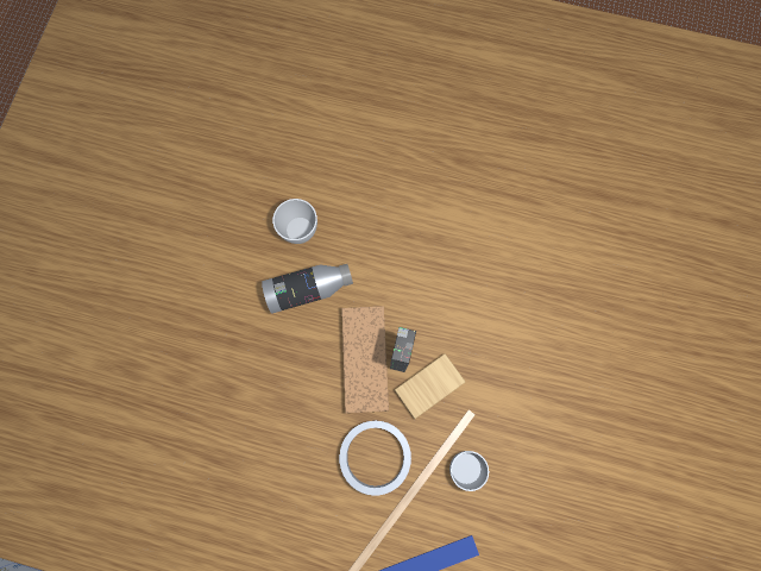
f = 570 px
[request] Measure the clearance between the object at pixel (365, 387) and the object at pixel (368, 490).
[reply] 12 millimeters
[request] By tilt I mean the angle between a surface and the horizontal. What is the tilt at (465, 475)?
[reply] 1 degree
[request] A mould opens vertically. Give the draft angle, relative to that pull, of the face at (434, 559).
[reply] 90 degrees
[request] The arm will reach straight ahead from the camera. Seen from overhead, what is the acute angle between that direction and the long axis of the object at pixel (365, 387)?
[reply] 2 degrees
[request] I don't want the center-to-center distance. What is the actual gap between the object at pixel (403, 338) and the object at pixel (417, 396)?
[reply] 11 millimeters
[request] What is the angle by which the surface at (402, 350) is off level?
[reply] 0 degrees
